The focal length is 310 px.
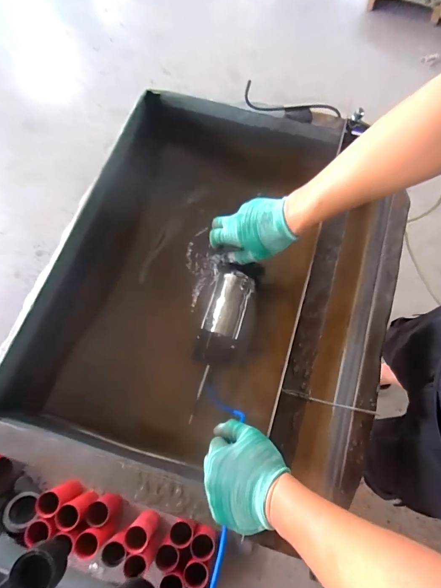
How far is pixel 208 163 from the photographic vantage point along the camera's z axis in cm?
77.3

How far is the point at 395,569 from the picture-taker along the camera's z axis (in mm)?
198

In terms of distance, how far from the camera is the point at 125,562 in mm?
919

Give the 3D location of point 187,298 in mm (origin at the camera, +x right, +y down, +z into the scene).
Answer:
(-63, 13, 633)

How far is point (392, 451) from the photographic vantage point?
0.537 m

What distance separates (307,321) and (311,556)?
1.010 ft

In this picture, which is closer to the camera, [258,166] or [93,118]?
[258,166]

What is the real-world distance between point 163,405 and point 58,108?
1723 mm

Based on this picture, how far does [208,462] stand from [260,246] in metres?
0.316

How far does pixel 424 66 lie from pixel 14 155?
2182 mm

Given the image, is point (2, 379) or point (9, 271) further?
point (9, 271)

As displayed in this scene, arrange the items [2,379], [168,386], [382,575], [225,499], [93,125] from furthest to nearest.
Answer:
[93,125], [168,386], [2,379], [225,499], [382,575]

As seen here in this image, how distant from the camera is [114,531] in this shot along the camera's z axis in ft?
3.169

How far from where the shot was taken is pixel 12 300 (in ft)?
4.453

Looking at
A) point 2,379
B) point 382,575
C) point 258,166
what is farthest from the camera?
point 258,166

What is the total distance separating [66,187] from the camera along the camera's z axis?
5.075ft

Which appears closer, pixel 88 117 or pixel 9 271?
pixel 9 271

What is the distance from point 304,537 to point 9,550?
0.425 meters

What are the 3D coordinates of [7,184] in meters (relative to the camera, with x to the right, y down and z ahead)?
(-0.956, -0.489, 1.519)

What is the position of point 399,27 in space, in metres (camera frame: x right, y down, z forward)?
(1.018, -1.494, 1.768)

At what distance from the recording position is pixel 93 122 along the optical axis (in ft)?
5.455

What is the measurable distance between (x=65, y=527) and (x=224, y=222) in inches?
41.95

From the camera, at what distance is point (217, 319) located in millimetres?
622
